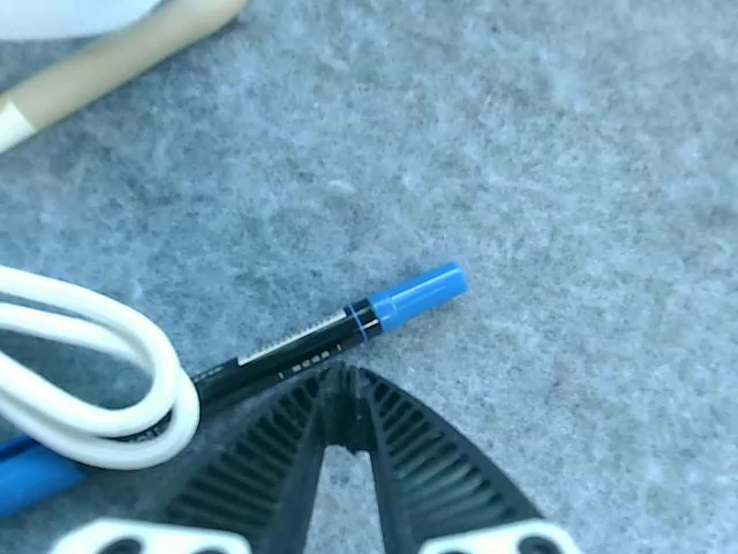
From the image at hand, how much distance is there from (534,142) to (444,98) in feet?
0.094

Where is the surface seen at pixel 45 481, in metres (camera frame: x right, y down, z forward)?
(-0.073, 0.044, 0.113)

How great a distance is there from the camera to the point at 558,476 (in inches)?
5.50

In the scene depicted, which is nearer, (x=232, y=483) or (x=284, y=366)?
(x=232, y=483)

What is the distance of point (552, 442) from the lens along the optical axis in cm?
14.0

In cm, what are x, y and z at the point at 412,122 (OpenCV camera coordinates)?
(0.8, -4.3, 14.4)

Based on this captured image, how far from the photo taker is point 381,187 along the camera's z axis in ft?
0.461

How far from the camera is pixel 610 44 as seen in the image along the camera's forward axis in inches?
6.16

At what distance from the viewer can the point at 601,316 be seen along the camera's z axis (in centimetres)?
14.7

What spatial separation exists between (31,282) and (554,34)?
0.494 feet

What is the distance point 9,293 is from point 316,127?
3.17 inches

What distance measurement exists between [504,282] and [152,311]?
92mm

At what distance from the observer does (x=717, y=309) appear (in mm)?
152

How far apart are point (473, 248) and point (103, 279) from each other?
0.095m

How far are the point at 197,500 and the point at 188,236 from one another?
0.230 ft

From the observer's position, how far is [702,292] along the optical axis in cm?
15.2

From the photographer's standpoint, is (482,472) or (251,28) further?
(251,28)

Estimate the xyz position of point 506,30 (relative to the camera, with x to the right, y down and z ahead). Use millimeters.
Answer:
(36, -72, 151)

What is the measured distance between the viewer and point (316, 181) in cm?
13.8

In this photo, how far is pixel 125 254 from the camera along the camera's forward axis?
129mm

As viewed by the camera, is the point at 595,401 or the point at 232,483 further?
the point at 595,401
